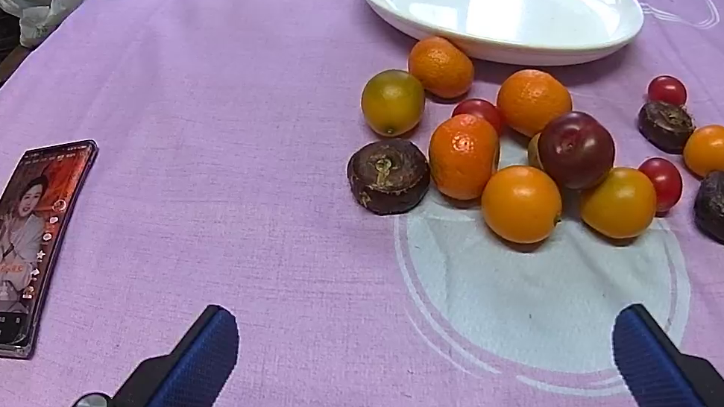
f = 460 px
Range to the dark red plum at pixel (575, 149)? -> 20.7 cm
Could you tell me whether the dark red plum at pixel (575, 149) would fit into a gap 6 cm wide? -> yes
